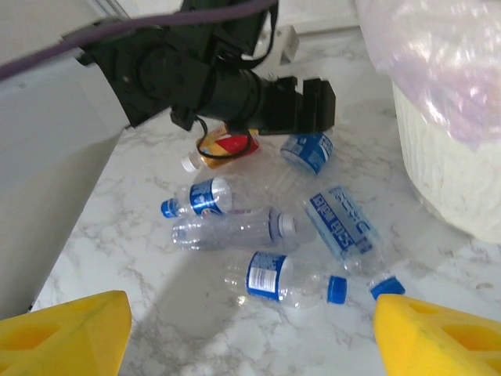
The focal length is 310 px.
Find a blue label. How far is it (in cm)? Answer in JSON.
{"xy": [264, 266], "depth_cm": 36.8}
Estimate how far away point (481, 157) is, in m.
0.198
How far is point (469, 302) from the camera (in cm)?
31.8
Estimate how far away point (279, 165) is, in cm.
49.1
